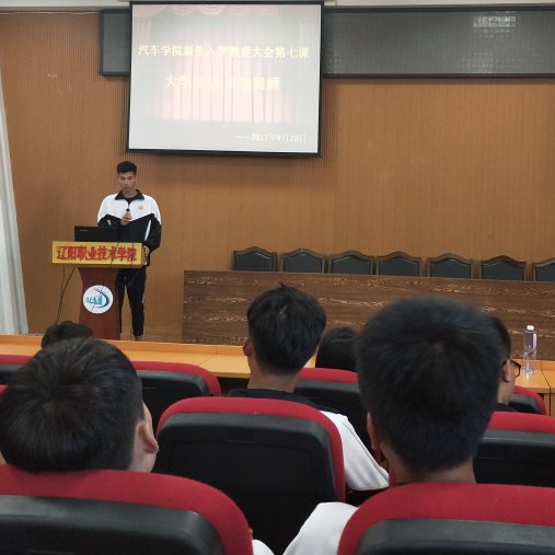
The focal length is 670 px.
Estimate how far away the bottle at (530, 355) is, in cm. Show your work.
Endpoints: (531, 324), (528, 378)
True size ≈ 24.9 cm
Size in the image = √((531 - 528)² + (378 - 324)²) = 54 px
Depth = focal length × true size / size in the image = 670 × 24.9 / 54 = 308.9 cm
